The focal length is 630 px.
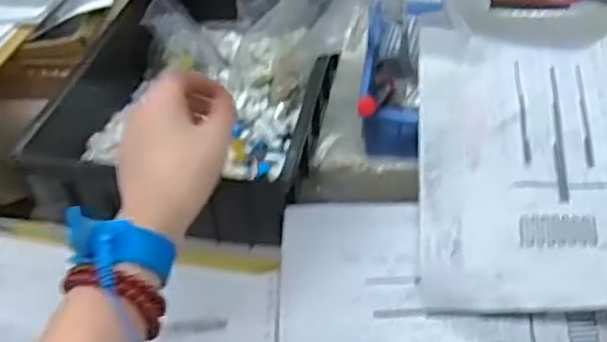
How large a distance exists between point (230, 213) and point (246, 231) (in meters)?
0.019

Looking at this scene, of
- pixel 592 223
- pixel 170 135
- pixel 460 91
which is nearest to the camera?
pixel 170 135

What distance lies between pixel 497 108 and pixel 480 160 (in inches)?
2.17

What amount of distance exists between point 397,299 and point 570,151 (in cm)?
19.2

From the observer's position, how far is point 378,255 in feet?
1.679

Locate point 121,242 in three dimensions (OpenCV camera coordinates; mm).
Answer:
(-89, 35, 350)

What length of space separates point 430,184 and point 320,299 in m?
0.126

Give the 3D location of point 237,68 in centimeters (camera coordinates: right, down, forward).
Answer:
(-6.2, -10.3, 64.9)

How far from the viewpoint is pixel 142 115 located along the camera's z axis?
0.401 meters

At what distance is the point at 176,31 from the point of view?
649 millimetres

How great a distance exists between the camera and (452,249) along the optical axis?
493mm

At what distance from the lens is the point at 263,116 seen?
614 millimetres

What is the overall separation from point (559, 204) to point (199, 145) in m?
0.286

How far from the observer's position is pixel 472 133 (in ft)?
1.726

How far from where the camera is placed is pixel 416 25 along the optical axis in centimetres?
55.5

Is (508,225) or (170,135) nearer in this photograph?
(170,135)

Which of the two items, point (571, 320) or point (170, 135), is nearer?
point (170, 135)

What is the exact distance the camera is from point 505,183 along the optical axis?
50.5 centimetres

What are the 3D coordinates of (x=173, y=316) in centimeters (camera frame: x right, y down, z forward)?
(-9.2, 10.7, 51.2)

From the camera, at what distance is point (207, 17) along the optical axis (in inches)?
26.91

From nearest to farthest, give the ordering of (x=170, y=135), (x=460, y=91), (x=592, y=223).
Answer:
(x=170, y=135) < (x=592, y=223) < (x=460, y=91)

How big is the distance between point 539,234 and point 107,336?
317mm
